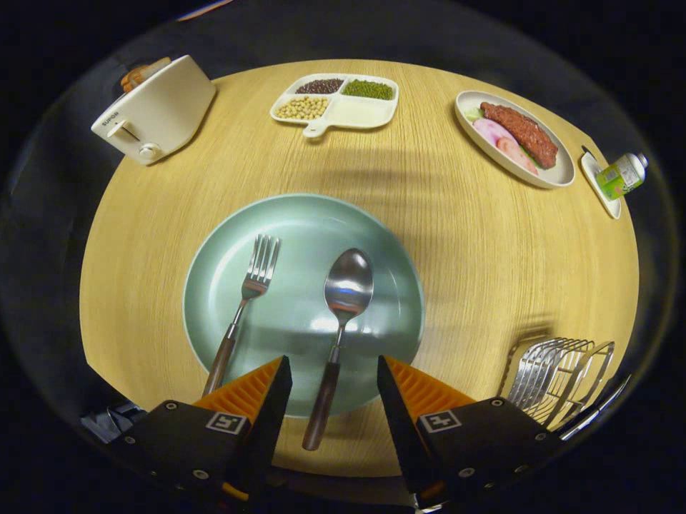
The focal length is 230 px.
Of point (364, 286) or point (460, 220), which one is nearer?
point (364, 286)

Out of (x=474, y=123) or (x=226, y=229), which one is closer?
(x=226, y=229)

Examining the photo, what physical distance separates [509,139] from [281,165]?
30.4cm

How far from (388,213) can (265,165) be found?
0.16 meters

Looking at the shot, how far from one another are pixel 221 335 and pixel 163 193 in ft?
0.80

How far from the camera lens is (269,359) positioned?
193 mm

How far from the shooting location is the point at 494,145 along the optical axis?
0.709 feet

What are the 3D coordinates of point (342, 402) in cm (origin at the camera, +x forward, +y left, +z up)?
(16.3, -0.1, -14.1)

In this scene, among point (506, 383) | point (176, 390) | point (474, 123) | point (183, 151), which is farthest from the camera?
point (183, 151)

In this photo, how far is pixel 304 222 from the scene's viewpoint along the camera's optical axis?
8.40 inches

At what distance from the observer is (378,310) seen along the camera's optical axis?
19.5 cm

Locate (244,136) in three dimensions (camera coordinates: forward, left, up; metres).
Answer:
(0.264, 0.134, 0.194)

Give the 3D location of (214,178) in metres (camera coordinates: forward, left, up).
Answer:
(0.250, 0.162, 0.117)

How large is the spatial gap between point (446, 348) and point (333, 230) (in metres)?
0.17

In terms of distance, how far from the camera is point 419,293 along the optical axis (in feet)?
0.57

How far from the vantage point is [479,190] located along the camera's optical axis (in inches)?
8.70

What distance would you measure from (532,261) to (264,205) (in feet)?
0.95

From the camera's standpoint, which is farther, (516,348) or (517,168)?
(517,168)

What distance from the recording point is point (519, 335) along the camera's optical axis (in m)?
0.18

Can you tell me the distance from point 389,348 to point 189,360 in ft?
0.73

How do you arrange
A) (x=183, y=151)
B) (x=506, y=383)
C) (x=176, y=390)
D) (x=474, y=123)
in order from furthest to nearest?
(x=183, y=151) → (x=474, y=123) → (x=176, y=390) → (x=506, y=383)

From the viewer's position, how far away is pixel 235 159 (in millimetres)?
255

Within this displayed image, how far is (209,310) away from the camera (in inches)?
7.75
